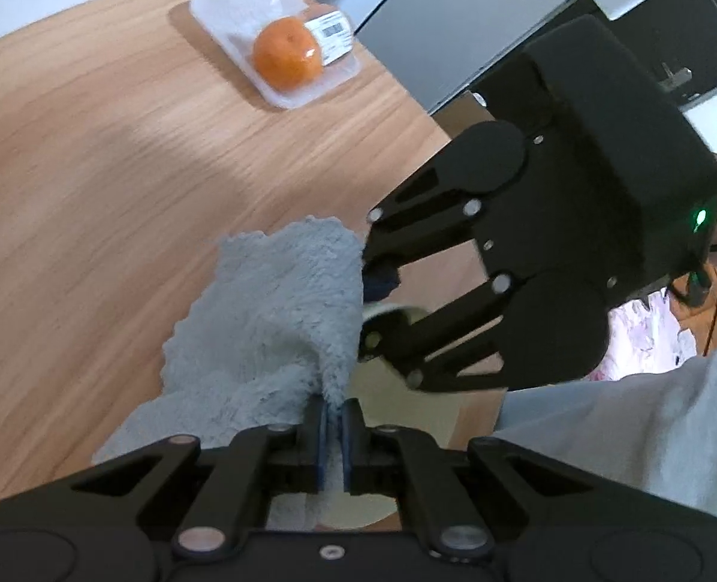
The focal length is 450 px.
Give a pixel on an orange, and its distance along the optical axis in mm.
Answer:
(287, 53), 291 mm

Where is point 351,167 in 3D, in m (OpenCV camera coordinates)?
(-0.005, -0.101, 0.357)

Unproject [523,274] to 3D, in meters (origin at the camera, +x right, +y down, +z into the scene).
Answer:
(0.058, -0.006, 0.151)

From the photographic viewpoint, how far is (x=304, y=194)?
1.030 ft

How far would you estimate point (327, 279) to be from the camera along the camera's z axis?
16.1 centimetres

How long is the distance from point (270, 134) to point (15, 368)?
236mm

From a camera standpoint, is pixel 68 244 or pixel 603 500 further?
pixel 68 244

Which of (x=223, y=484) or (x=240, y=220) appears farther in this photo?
(x=240, y=220)

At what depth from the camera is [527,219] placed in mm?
155

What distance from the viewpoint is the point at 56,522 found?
5.1cm

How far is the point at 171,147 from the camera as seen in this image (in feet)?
0.85

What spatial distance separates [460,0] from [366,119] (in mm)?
281

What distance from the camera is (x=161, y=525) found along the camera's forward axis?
2.57 inches

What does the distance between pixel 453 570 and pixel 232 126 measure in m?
0.31

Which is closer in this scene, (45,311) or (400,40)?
(45,311)

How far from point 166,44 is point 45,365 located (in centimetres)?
24.9

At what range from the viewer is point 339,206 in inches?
13.06

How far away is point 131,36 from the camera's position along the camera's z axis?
264 mm

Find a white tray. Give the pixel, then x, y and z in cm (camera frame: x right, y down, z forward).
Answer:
[220, 17], at (-10.7, -21.9, 29.7)
